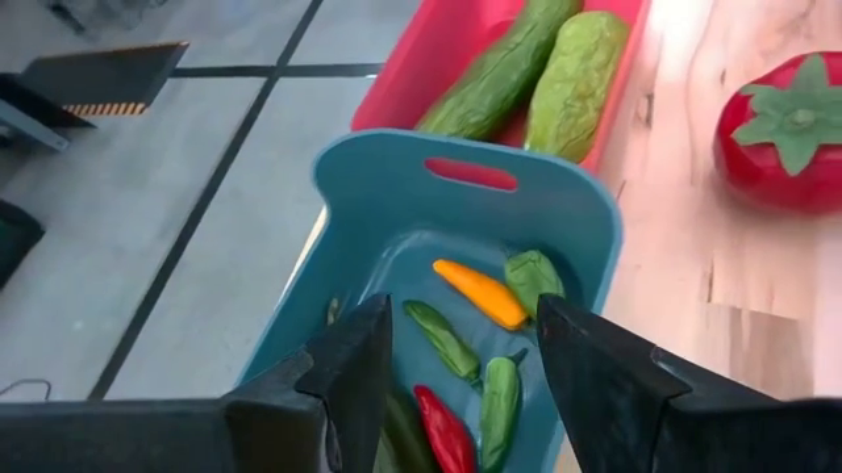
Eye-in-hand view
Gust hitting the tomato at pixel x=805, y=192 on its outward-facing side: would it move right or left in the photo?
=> left
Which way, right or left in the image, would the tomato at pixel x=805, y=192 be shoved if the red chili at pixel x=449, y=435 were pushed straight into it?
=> right
